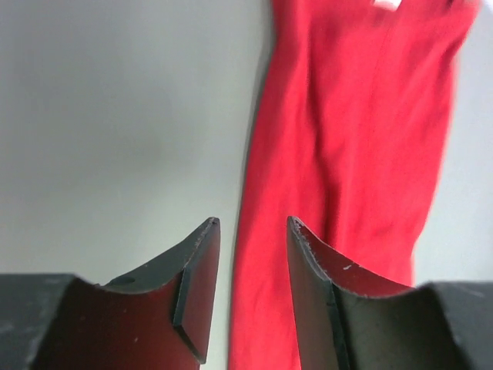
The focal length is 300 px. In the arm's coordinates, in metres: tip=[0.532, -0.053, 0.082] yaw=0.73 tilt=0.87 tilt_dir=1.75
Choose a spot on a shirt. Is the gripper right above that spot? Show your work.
Shirt: at (347, 116)
Where the gripper would land: (209, 203)
Offset right in the picture ≈ 0.114 m
Offset up in the picture ≈ 0.058 m
Picture right, in the arm's axes = (cos(yaw), sin(yaw)) = (cos(0.73), sin(0.73)) = (0.745, 0.667)
Picture up, in the arm's axes = (-sin(yaw), cos(yaw)) = (-0.667, 0.745)
Move = offset right · picture right + offset up · picture up = 0.114 · (0.745, 0.667) + 0.058 · (-0.667, 0.745) = (0.046, 0.119) m
Target = tip + move = (0.532, -0.053) + (0.046, 0.119) = (0.578, 0.066) m
Distance to move = √(0.046² + 0.119²) = 0.128 m
Lined up (within 0.02 m)? 0.128 ≥ 0.02, so no
